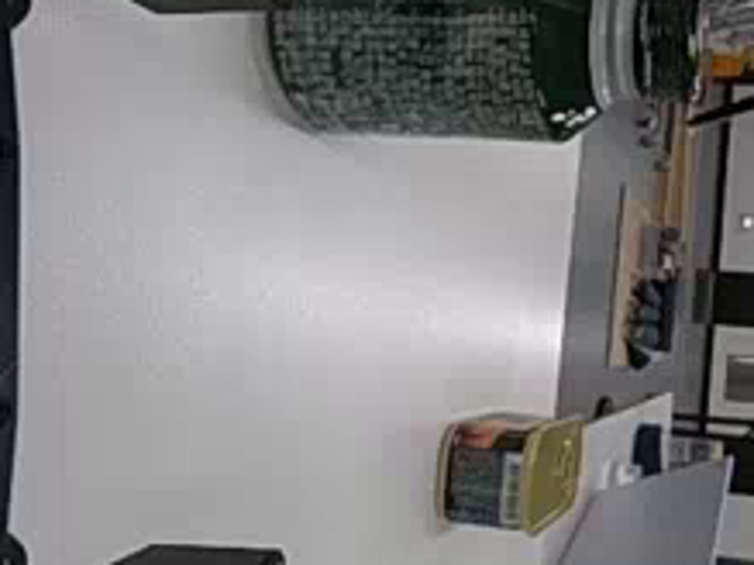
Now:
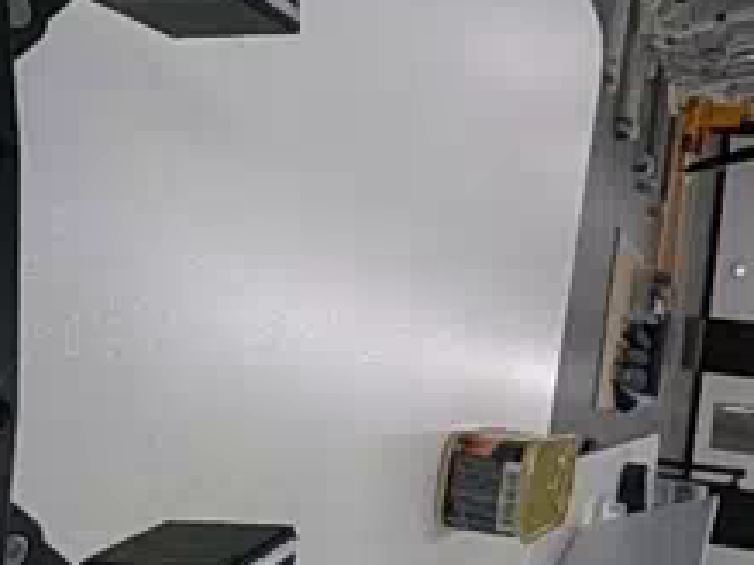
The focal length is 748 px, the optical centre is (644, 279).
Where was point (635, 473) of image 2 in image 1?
[649, 435]
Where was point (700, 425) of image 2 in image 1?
[714, 378]
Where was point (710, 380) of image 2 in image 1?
[723, 333]
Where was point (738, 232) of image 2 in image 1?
[745, 183]
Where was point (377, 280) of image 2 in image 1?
[355, 274]
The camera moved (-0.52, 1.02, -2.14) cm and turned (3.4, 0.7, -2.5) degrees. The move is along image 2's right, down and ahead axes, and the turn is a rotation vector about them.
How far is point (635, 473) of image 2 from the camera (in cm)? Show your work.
Same point in image 1: (649, 435)
Lens distortion: small
Without the rotation = (649, 435) rotated by (-3.4, -0.7, 2.5) degrees = (632, 482)
Disparity in y = 482 - 473 = 9 px, too small to triangulate
Depth ≈ 157.3 cm
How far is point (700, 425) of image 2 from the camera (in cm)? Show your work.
Same point in image 1: (714, 378)
Lens distortion: small
Without the rotation = (714, 378) rotated by (-3.4, -0.7, 2.5) degrees = (700, 426)
Disparity in y = 426 - 425 = 1 px, too small to triangulate
Depth ≈ 998.9 cm
